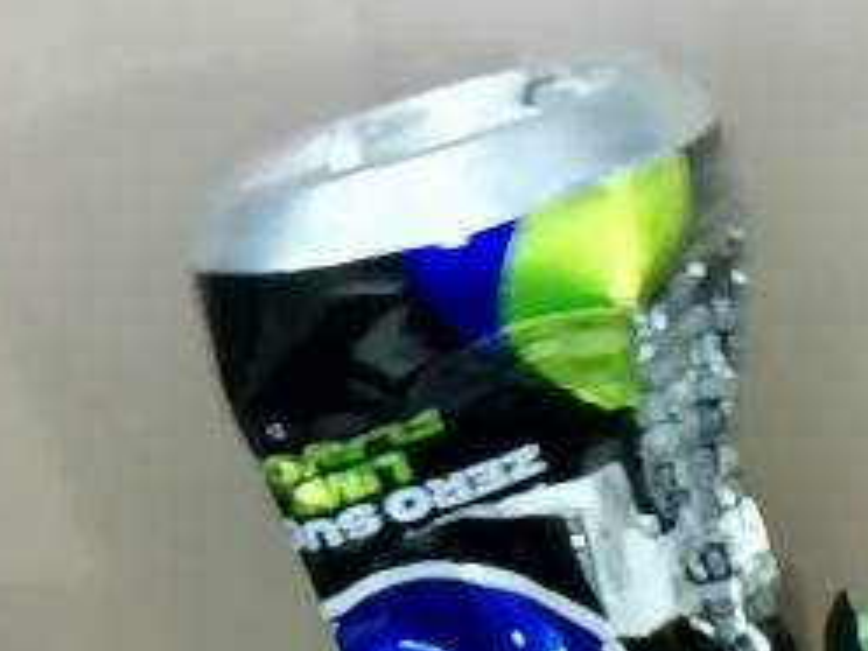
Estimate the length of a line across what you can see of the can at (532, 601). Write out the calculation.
Real size ≈ 4.1 cm
Edges: (332, 635), (774, 560)
Size in pixels = √((774 − 332)² + (635 − 560)²) = 448 px
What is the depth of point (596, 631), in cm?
10.7
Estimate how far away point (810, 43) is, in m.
0.141
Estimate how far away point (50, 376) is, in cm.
15.3
